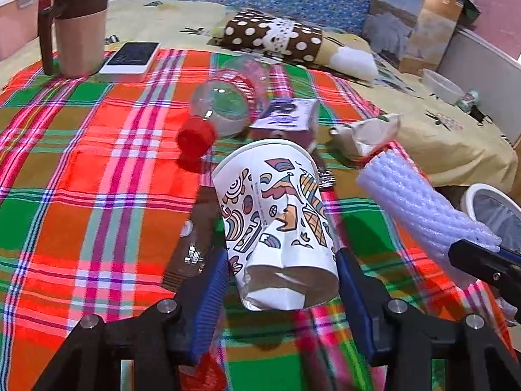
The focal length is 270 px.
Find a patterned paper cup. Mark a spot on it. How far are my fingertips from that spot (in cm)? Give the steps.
Where the fingertips would meet: pixel (283, 254), depth ≈ 13.1 cm
Patterned paper cup: pixel (276, 223), depth ≈ 10.6 cm
Ahead = object depth − fingertip depth = 10.6 − 13.1 = -2.5 cm
Right of the fingertips ≈ -0.3 cm
Down from the fingertips ≈ -1.9 cm
Total distance = √(ahead² + right² + down²) = √((-2.5)² + (-0.3)² + (-1.9)²) = 3.2 cm
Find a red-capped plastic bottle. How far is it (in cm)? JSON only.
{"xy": [229, 99], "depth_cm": 23.3}
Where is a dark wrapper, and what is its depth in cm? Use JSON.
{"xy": [194, 245], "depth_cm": 16.3}
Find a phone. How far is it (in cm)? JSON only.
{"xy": [132, 59], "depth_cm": 32.6}
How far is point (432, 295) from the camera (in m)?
0.19
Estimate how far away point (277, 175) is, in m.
0.12
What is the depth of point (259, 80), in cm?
27.2
